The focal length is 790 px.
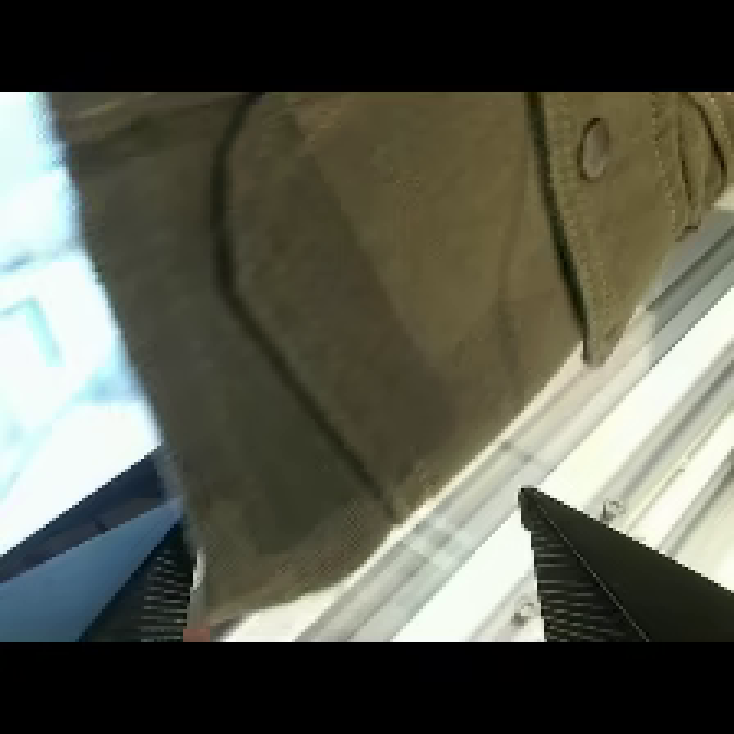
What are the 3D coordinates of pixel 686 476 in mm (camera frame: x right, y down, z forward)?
(212, 60, 485)

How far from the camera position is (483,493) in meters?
0.35

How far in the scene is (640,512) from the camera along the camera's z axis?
44.9 cm

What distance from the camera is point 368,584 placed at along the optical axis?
308 mm

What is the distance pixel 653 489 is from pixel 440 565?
186mm

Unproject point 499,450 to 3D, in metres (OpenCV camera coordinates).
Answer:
(0.072, 0.032, 0.358)

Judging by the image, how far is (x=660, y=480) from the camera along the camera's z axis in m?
0.46

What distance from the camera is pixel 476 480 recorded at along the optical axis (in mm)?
349

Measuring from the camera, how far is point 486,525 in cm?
34.9

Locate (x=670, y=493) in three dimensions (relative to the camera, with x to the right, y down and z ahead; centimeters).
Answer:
(19.7, 6.8, 47.4)

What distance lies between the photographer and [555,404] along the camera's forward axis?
15.01 inches

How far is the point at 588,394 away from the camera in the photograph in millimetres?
398

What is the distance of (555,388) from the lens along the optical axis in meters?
0.38
